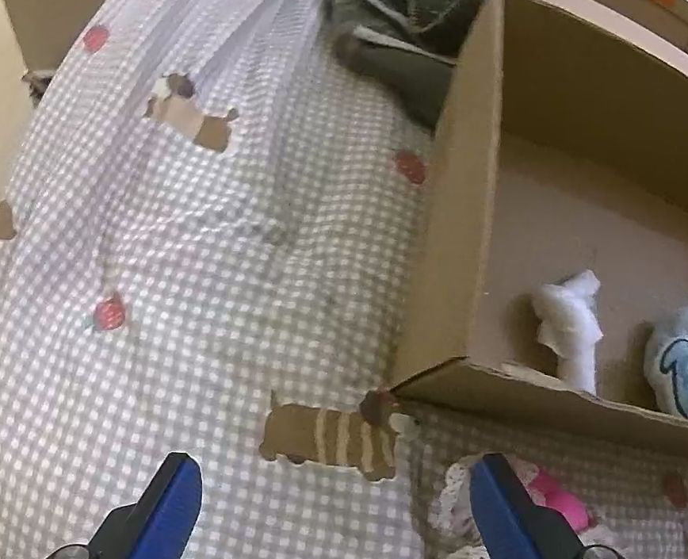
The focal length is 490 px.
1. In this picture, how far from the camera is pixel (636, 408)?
The camera is 0.139 meters from pixel (636, 408).
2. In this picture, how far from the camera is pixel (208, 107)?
The camera is 0.289 meters from pixel (208, 107).
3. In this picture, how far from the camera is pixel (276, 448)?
The camera is 0.201 meters from pixel (276, 448).
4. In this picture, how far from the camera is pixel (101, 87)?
The camera is 0.268 meters from pixel (101, 87).
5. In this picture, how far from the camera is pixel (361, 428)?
The camera is 0.202 meters from pixel (361, 428).
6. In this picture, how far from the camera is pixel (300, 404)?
The camera is 0.209 meters from pixel (300, 404).
